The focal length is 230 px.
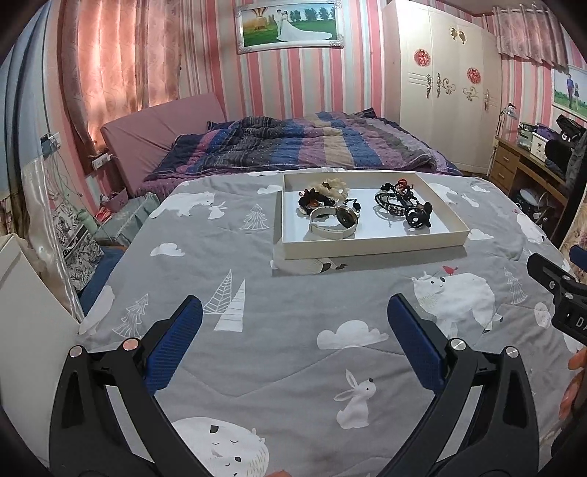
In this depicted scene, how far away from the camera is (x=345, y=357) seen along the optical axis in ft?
0.692

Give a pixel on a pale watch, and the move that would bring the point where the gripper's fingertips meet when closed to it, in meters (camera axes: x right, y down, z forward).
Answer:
(333, 221), offset (0.072, -0.058, 0.271)

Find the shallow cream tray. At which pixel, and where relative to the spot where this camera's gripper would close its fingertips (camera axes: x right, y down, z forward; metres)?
(370, 245), offset (0.113, -0.018, 0.186)

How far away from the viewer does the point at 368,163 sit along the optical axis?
1.187 metres

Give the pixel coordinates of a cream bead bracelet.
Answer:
(333,188)

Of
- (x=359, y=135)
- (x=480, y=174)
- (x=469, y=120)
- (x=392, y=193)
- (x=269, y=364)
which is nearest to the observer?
(x=269, y=364)

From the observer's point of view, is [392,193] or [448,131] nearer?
[392,193]

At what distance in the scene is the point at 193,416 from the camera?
15.6 centimetres

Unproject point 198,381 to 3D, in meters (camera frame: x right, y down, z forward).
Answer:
(-0.101, 0.157, 0.189)

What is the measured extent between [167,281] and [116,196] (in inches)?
50.76

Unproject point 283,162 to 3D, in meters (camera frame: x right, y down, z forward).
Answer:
(-0.058, -0.404, 1.242)

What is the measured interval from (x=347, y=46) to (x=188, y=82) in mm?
1985

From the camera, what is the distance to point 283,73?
2372 millimetres

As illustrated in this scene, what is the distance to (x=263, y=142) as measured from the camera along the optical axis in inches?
62.71

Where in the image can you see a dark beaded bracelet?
(310,198)

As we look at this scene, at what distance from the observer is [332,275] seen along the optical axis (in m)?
0.304

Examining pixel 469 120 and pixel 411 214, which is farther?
pixel 469 120

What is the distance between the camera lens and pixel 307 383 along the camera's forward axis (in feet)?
0.626

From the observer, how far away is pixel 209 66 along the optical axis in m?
2.292

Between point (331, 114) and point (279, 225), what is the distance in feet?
8.456

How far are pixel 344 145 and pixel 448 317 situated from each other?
1430 millimetres
